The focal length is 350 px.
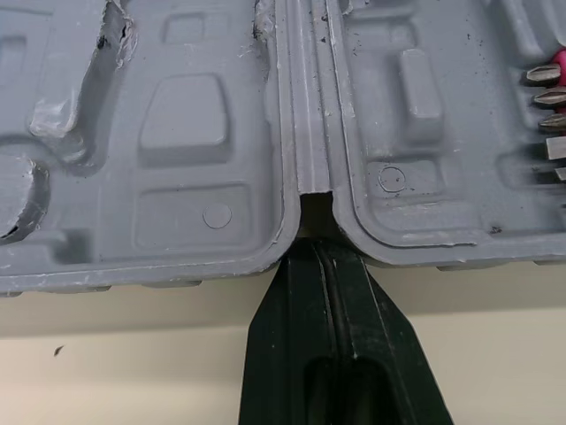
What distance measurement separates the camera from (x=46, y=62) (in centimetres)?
10.5

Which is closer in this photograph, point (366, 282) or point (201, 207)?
point (366, 282)

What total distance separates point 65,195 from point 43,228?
1.1 centimetres

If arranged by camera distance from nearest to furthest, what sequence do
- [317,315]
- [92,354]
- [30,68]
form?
[317,315] < [92,354] < [30,68]

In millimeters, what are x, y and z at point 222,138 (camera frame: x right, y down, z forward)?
(-19, -22, 103)

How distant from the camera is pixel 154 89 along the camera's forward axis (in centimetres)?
11.3

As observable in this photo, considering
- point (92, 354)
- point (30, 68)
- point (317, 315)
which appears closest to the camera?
point (317, 315)

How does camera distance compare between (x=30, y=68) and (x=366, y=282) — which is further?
(x=30, y=68)

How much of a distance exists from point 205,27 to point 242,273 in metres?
0.095

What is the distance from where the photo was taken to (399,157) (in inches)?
3.99

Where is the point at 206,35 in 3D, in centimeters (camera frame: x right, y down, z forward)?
(-2.8, -6.2, 12.0)

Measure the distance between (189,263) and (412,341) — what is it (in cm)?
4.8

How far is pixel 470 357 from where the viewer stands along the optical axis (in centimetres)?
8.9

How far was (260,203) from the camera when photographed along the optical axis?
0.097m

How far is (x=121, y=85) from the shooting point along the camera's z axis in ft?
0.372

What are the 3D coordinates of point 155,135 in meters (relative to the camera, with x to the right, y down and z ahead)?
(-0.040, -0.023, 0.105)

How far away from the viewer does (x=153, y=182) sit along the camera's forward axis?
102mm

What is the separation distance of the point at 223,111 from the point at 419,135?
5.9 cm

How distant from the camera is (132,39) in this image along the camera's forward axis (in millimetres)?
121

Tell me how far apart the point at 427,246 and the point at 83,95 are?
0.103 metres

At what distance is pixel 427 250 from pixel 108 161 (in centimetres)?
9.3

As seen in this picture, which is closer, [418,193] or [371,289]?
[371,289]

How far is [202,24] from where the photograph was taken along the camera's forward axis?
12.2 centimetres
